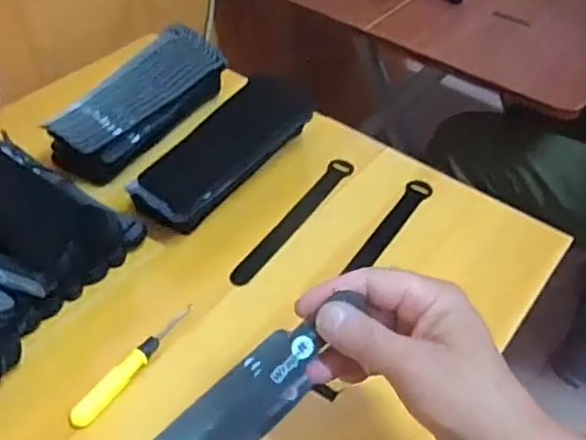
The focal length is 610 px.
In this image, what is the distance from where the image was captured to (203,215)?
0.55 meters

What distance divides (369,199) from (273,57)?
45.2 cm

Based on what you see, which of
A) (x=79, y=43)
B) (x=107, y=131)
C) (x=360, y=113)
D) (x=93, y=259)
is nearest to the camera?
(x=93, y=259)

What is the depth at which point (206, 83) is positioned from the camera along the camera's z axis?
698 mm

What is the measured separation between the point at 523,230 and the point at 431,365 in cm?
33.5

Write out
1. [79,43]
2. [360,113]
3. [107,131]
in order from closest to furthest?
[107,131]
[79,43]
[360,113]

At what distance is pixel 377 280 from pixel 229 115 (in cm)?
58.4

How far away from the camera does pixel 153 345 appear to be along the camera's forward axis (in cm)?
49.1

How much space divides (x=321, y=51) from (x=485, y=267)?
0.49 m

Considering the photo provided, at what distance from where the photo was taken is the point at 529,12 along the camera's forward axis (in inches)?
35.19

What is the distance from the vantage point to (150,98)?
2.033 feet

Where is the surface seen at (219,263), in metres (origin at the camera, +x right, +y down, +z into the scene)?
(-0.073, 0.043, 0.605)

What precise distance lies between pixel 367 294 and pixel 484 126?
1.760 ft

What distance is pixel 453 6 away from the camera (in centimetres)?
85.6

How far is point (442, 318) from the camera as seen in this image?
324mm

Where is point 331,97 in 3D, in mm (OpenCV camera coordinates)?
(61, -196, 985)

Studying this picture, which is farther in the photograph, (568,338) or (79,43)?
(568,338)

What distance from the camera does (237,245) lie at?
61.2cm

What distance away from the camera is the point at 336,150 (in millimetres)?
661

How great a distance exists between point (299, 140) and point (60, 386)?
1.110 ft

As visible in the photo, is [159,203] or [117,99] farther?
[117,99]

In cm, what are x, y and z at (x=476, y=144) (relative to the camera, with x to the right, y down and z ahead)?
(24.6, -10.2, 82.1)

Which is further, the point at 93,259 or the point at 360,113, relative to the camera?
the point at 360,113
